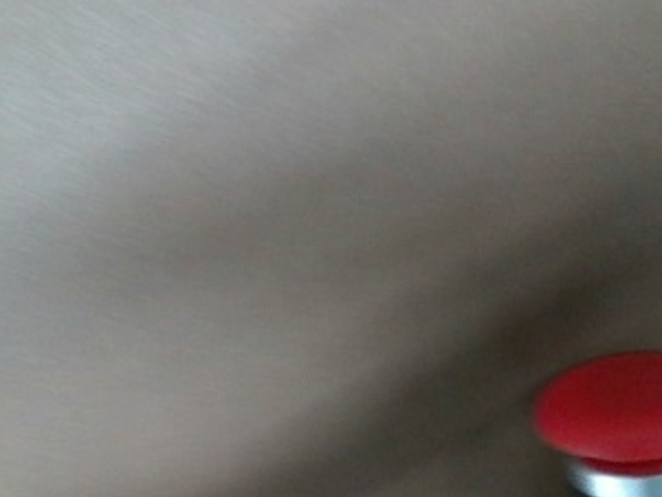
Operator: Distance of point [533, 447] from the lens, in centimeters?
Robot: around 18.4 cm
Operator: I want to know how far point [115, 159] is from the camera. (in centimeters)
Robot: around 16.8 cm
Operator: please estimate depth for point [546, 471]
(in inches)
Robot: around 7.3 in
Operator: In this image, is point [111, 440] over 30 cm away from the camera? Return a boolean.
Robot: false
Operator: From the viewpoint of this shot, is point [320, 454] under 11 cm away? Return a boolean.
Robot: false
